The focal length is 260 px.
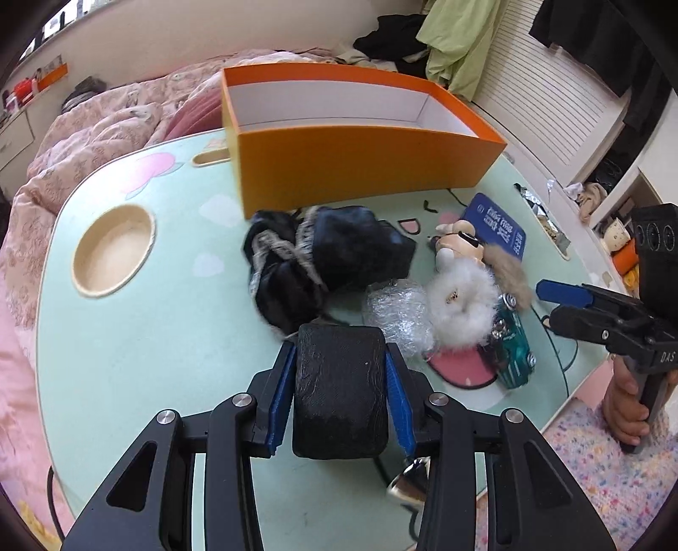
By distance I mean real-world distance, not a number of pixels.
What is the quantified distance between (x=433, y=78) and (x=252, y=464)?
4.086 feet

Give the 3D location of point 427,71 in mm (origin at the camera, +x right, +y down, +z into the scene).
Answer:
(377, -889, 775)

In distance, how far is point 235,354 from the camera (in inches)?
4.97

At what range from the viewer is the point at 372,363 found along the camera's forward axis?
0.104 m

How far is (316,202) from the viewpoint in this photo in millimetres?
183

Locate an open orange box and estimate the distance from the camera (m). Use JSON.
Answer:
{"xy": [360, 170], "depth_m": 0.167}

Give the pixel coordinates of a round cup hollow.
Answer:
(112, 250)

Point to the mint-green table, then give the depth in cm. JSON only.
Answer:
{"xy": [148, 339], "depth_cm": 11.8}

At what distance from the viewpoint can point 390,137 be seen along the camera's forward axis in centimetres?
14.5

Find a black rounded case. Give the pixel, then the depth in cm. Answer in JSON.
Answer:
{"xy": [339, 407], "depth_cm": 9.3}

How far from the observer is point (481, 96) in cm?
76.6

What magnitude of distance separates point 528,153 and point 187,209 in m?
1.066

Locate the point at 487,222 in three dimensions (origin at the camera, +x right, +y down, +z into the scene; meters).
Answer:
(0.127, -0.052, 0.190)

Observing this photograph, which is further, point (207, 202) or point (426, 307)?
point (207, 202)

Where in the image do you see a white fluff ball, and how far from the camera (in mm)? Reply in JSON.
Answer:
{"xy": [460, 305], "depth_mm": 135}

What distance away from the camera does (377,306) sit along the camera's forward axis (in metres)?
0.128

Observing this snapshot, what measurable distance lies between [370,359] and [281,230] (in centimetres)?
7.3

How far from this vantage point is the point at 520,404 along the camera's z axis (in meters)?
0.136

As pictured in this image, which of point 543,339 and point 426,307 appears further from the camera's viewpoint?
point 543,339

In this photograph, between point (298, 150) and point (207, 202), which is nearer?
point (298, 150)

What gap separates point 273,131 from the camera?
0.114 metres

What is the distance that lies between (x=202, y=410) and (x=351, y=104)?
293mm
